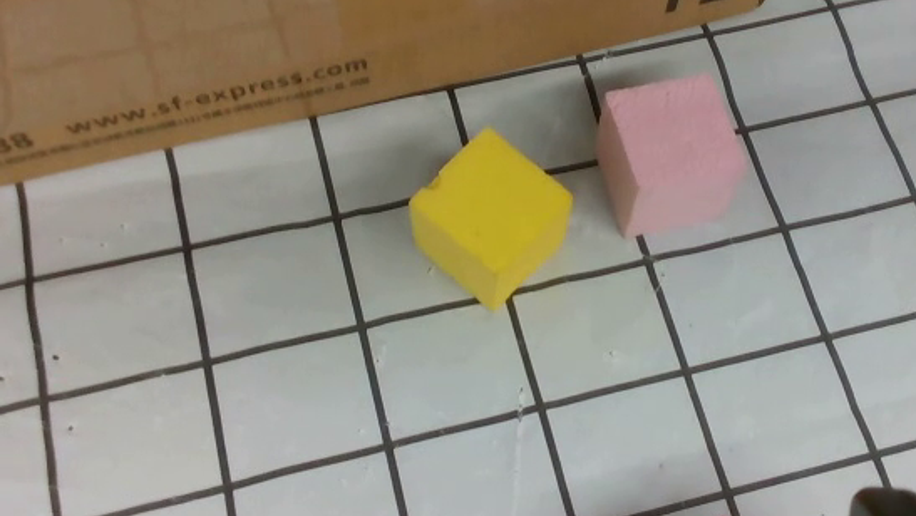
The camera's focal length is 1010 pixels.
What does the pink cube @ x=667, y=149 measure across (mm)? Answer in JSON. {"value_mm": 46}
